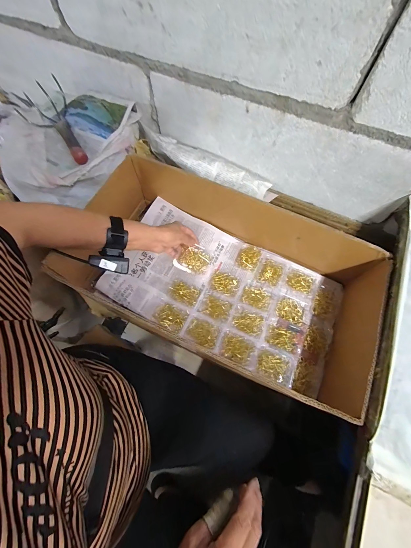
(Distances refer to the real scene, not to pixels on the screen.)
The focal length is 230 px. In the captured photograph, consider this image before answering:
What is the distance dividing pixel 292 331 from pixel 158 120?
0.620m

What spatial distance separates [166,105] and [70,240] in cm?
41.3

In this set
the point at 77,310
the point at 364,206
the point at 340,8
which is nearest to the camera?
the point at 340,8

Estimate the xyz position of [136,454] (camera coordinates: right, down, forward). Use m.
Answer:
(-0.114, 0.300, 0.384)

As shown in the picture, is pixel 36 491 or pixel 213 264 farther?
pixel 213 264

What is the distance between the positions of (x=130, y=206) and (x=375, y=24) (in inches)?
20.99

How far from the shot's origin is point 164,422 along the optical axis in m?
0.538

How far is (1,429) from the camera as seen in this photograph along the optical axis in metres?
0.196

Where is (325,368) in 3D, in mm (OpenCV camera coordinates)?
(266, 211, 514)

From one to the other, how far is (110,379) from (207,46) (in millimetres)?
629

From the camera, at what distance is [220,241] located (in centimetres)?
62.5

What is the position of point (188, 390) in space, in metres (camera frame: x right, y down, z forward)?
(-0.044, 0.298, 0.592)

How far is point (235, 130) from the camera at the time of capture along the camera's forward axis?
523mm

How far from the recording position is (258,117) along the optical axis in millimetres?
475

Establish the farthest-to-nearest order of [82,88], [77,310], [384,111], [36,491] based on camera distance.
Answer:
[77,310]
[82,88]
[384,111]
[36,491]

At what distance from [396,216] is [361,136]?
0.205 meters

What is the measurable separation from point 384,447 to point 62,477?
405 millimetres

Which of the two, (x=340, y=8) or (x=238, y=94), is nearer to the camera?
(x=340, y=8)

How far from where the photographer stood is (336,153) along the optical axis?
466 mm

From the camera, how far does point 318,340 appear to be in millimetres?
530

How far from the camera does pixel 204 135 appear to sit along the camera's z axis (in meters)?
0.570

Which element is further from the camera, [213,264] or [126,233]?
[213,264]

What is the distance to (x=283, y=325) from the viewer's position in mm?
539
